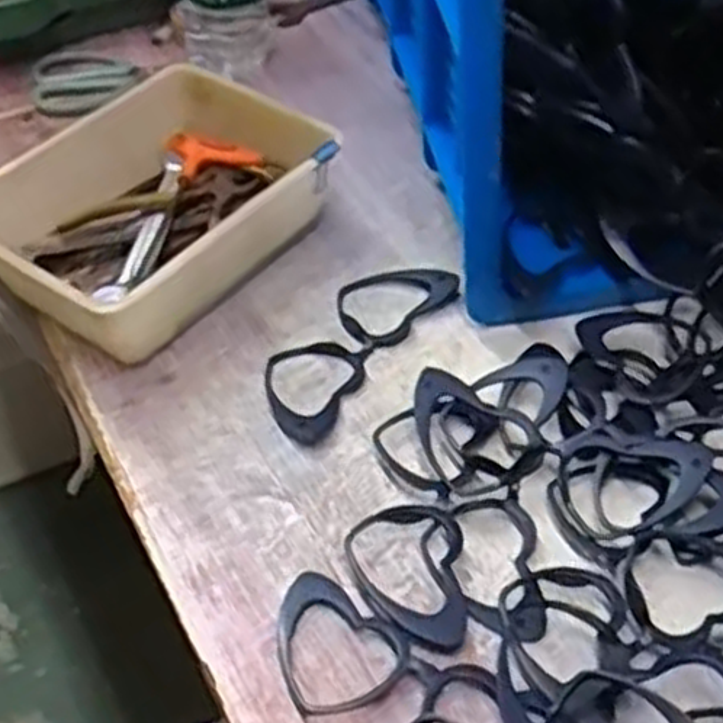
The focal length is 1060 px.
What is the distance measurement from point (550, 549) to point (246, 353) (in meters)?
0.216

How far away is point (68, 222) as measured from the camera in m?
0.683

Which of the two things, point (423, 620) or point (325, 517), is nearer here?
point (423, 620)

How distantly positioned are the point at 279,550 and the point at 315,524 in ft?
0.084

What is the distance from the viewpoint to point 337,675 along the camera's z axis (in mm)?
481

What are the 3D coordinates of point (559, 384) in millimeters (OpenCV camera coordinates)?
(105, 12, 563)

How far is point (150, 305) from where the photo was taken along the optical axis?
0.582m

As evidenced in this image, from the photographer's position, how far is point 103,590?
1396 millimetres

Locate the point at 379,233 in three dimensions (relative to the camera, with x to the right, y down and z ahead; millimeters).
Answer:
(12, -85, 702)

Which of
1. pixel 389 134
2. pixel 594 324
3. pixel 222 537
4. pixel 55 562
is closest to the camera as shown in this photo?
pixel 222 537

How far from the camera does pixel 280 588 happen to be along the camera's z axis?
512 mm

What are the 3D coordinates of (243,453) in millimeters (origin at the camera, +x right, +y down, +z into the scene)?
(-64, 50, 575)

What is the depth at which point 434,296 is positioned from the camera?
2.123ft

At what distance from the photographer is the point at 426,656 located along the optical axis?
47.8 centimetres

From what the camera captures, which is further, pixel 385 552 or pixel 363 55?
pixel 363 55

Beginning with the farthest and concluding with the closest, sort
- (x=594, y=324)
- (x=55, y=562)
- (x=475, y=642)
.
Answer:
(x=55, y=562)
(x=594, y=324)
(x=475, y=642)

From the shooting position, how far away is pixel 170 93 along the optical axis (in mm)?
706

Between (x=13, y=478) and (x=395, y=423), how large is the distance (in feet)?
3.397

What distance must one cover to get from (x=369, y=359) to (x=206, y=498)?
0.129m

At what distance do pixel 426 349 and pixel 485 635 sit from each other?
18.8 cm

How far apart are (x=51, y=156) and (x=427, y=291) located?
0.819 feet

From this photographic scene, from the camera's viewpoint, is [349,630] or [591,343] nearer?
[349,630]

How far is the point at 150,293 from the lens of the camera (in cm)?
57.5
